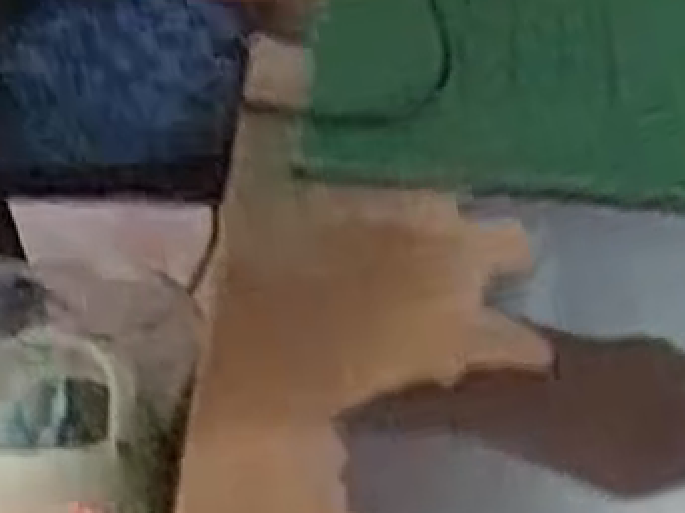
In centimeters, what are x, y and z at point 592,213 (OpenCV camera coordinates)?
(13.0, -2.2, 79.4)

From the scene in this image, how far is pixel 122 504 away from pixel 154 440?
0.281ft

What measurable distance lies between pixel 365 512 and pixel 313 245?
6.96 inches

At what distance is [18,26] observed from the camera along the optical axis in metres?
1.06

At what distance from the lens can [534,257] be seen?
0.78 m

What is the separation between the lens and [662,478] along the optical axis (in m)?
0.66

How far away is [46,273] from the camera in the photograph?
941 millimetres

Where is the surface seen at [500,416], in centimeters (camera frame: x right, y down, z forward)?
(7.1, 7.2, 68.7)

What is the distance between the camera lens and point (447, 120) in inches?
32.71

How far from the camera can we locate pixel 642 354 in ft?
2.29

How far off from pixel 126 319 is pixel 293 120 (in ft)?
0.57

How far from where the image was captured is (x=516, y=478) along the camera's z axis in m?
0.67

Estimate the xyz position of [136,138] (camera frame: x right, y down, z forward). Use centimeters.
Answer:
(-14.6, -8.4, 111.9)

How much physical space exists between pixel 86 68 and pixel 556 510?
1.815ft

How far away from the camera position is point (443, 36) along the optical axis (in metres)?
0.80

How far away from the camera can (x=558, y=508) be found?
656mm
